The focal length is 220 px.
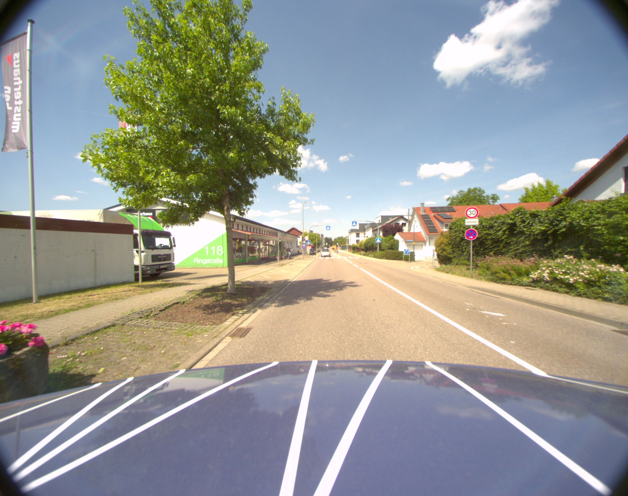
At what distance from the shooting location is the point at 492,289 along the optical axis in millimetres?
8766

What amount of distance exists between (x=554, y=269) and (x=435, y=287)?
3678mm

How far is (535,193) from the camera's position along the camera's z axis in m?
45.2

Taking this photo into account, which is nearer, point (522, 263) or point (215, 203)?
point (215, 203)

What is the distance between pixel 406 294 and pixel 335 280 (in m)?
4.13

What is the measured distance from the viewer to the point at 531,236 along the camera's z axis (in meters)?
9.17

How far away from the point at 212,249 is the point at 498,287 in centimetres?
1879

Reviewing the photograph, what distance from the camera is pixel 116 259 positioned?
872 cm

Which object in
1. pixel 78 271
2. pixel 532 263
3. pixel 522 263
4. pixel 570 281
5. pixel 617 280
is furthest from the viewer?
pixel 522 263

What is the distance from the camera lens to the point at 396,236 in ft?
117

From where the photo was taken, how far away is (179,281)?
11.3m

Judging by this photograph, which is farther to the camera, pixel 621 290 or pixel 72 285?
pixel 72 285

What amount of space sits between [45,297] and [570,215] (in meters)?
17.3

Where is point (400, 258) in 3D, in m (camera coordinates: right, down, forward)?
(11.15, 1.04, 28.77)

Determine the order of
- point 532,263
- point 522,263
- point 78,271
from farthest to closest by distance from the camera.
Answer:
1. point 522,263
2. point 532,263
3. point 78,271

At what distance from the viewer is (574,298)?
647 centimetres

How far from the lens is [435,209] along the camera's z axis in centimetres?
3532

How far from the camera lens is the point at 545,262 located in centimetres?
873

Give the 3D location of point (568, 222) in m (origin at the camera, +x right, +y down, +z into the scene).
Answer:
(8.82, -0.96, 7.69)

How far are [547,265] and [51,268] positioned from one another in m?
16.3

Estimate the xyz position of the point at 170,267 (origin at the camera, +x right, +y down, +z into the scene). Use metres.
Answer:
(-7.95, 0.93, 12.10)

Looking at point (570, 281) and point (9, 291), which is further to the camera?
point (570, 281)

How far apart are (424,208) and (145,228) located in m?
35.6
